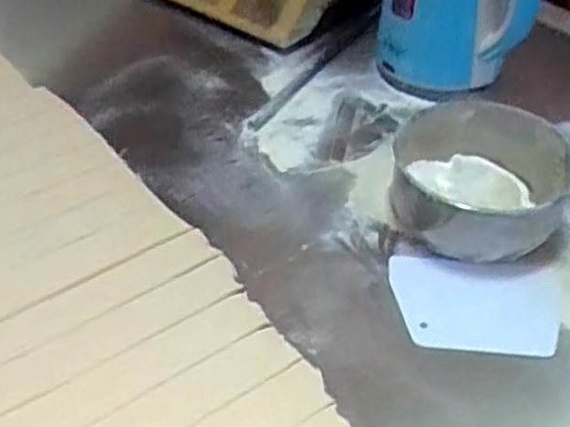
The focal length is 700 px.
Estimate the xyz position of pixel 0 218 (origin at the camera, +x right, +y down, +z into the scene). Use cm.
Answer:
(-28.4, 0.5, 69.9)

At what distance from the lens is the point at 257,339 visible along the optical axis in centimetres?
58.5

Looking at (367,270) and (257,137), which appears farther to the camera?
(257,137)

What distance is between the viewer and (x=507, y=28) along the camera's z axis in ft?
2.687

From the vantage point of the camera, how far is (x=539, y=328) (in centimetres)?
59.7

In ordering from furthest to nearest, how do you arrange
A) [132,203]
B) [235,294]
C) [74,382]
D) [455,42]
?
[455,42] > [132,203] > [235,294] > [74,382]

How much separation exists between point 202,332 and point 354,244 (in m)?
0.176

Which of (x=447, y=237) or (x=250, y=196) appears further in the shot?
(x=250, y=196)

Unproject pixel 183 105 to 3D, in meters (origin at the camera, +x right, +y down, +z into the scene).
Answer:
(-0.124, -0.132, 0.859)

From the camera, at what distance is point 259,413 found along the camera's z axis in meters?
0.531

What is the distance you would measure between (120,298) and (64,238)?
0.091m

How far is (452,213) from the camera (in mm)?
643

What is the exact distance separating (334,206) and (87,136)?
0.971 feet

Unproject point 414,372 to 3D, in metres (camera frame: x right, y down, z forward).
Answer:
(0.105, 0.129, 0.571)

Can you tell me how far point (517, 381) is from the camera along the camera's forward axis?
56.2cm

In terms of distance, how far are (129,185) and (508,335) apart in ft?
1.313

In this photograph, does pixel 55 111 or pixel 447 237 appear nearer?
pixel 447 237

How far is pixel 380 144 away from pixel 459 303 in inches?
9.45

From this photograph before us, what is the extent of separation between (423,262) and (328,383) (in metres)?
0.165

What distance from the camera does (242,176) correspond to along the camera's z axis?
75.3 centimetres

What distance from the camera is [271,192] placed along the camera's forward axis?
73.5 cm

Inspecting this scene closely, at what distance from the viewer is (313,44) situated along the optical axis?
0.965 m

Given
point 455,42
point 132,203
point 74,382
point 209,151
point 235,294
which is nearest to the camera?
point 74,382
